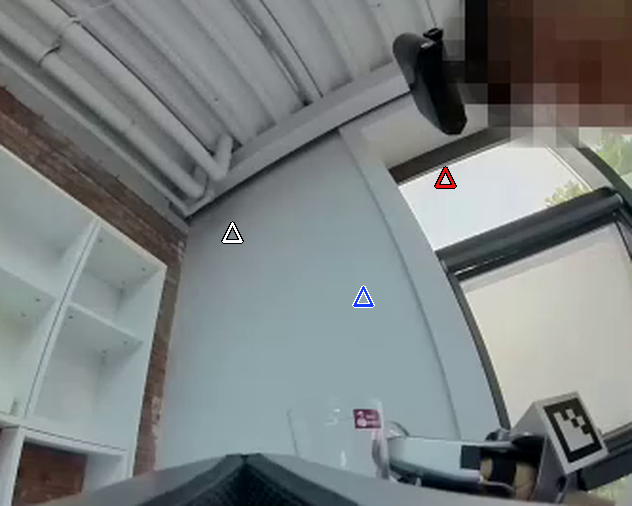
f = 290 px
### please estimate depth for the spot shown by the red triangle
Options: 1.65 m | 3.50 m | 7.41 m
1.65 m

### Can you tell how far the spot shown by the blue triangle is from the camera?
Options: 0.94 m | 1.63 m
0.94 m

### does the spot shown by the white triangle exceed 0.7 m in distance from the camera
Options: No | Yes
Yes

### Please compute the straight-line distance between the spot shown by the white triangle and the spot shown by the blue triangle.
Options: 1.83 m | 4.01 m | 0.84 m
0.84 m

